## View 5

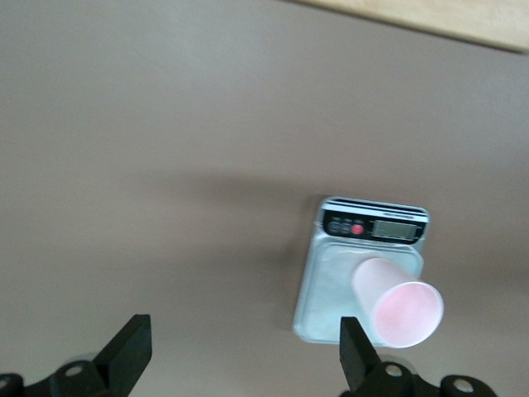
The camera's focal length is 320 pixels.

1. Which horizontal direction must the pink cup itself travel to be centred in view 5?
left
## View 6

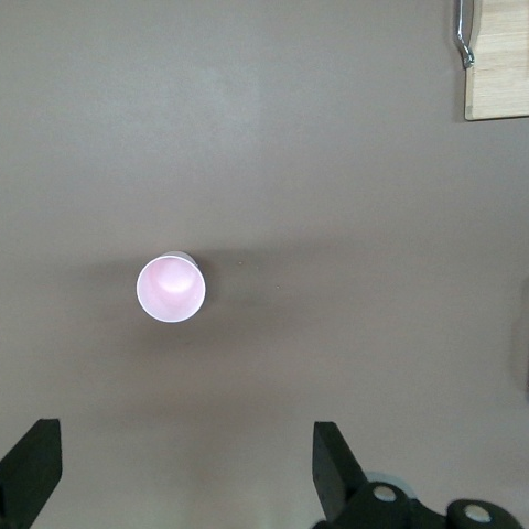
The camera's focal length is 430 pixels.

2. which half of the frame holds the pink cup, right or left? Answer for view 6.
left
